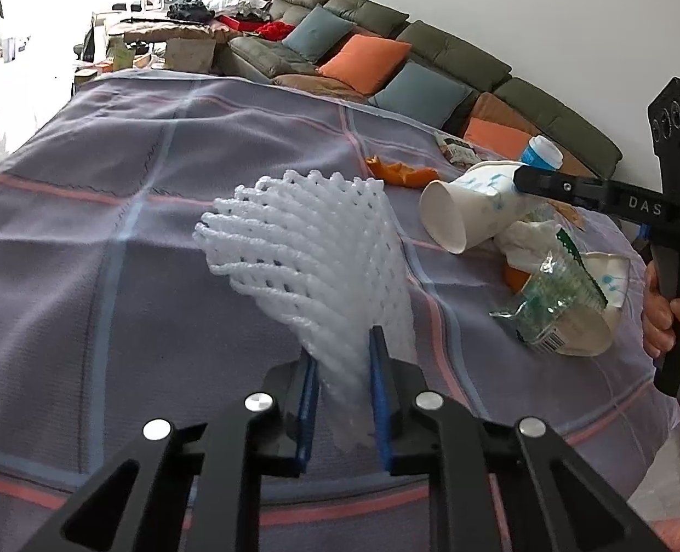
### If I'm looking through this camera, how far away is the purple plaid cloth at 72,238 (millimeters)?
120

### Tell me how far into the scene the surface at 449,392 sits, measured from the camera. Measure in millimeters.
151

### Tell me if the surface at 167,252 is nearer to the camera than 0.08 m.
No.

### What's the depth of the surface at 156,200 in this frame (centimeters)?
15.9

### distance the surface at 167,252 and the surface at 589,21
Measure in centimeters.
198.4

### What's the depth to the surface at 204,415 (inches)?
4.2

